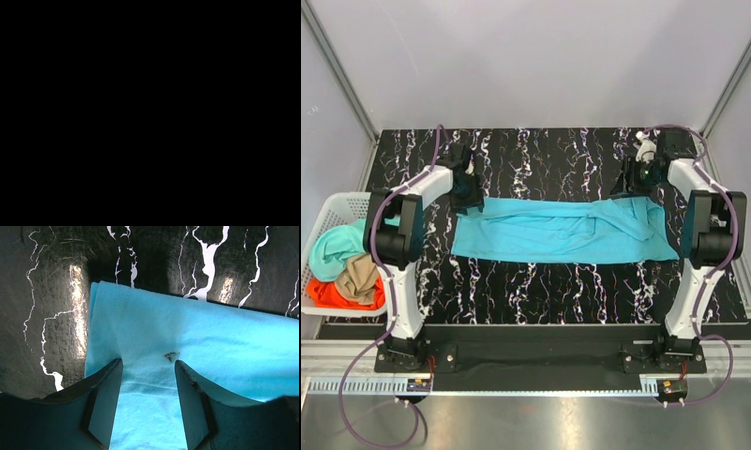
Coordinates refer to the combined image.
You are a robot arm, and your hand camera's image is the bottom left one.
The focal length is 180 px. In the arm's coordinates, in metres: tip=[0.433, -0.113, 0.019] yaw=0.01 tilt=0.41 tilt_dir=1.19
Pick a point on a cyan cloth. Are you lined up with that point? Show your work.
Cyan cloth: at (196, 343)
Where the gripper would land: (146, 359)
Offset right in the image ≈ 0.042 m
Offset up in the image ≈ 0.013 m
Image right, in the arm's axes = (cos(yaw), sin(yaw)) = (cos(0.01), sin(0.01)) = (1.000, 0.010)
Image up, in the arm's axes = (-sin(yaw), cos(yaw)) = (-0.010, 1.000)
Move = offset right · image right + offset up · image up = 0.042 · (1.000, 0.010) + 0.013 · (-0.010, 1.000) = (0.042, 0.013) m
New position = tip + move = (0.433, -0.113) + (0.042, 0.013) = (0.475, -0.100) m
Length of the move = √(0.042² + 0.013²) = 0.044 m
Lined up (within 0.02 m)? 0.044 ≥ 0.02, so no
